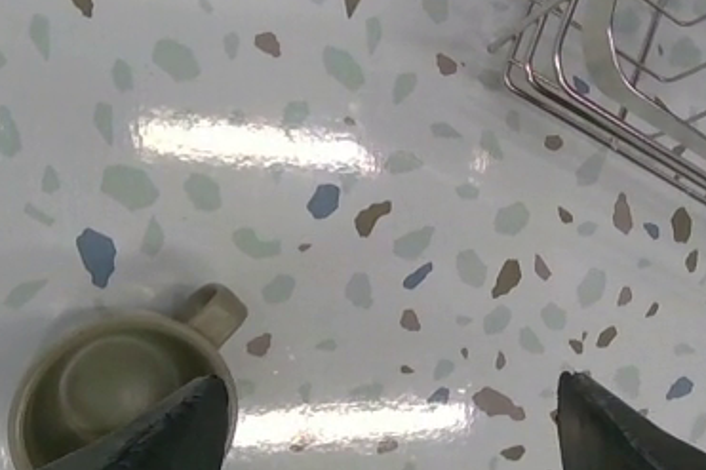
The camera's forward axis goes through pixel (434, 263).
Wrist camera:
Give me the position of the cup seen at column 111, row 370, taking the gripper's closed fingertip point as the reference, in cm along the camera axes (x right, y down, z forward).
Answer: (-10.9, 1.4, 11.9)
